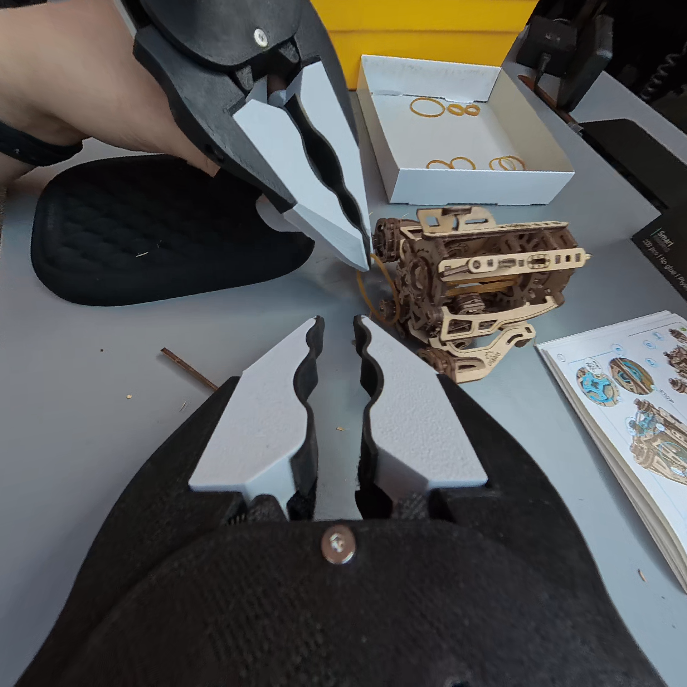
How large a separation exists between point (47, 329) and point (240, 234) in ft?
0.428

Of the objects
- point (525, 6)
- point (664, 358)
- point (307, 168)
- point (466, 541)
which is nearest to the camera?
point (466, 541)

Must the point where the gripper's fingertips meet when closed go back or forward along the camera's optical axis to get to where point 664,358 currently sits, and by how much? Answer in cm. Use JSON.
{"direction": "forward", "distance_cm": 6.3}

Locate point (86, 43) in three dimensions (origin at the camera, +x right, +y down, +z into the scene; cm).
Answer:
(-11.3, -13.2, 12.6)

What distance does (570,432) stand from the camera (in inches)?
7.47

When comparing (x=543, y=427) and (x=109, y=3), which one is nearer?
(x=109, y=3)

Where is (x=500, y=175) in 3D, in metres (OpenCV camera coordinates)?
(0.136, -0.145, 0.249)

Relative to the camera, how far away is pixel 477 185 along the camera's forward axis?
0.837 feet

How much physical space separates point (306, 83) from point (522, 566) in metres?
0.188

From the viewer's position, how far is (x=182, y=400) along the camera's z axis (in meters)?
0.169

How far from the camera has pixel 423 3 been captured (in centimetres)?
28.4

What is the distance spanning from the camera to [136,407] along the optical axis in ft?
0.538

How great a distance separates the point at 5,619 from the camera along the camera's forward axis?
0.122 metres

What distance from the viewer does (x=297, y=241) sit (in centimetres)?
21.1

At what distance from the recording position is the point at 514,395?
7.73 inches

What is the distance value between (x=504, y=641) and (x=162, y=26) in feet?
0.590

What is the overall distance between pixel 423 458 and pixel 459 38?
46.1 centimetres

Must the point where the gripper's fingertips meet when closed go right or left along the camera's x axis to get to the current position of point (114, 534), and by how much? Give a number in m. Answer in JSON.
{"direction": "left", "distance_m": 0.042}

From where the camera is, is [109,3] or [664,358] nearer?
[109,3]

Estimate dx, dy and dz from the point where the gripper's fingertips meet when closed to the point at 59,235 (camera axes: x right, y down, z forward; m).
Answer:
(-0.179, -0.055, 0.030)

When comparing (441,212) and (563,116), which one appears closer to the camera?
(441,212)

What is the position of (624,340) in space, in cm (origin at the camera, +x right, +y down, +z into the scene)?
(21.9, -0.2, 22.4)

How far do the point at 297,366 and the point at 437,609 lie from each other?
7.1 centimetres

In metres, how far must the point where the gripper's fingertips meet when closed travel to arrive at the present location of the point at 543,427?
0.153

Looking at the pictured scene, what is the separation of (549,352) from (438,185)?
16.4 centimetres

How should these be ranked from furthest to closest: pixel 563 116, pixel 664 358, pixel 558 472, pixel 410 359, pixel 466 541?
1. pixel 563 116
2. pixel 664 358
3. pixel 558 472
4. pixel 410 359
5. pixel 466 541

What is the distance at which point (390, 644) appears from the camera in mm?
40
